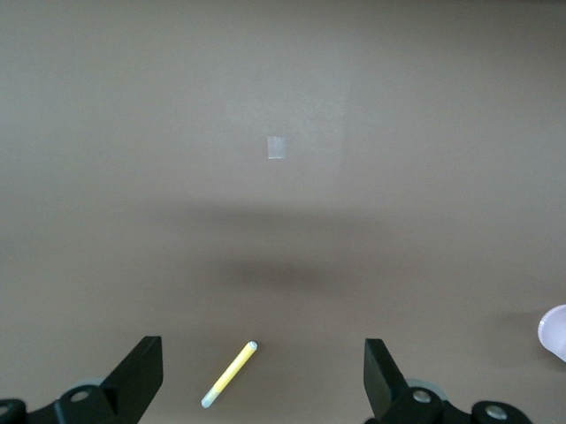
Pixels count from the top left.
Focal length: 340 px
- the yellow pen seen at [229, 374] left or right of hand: Left
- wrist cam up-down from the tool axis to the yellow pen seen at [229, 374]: 208 mm down
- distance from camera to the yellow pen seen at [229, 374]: 517 mm
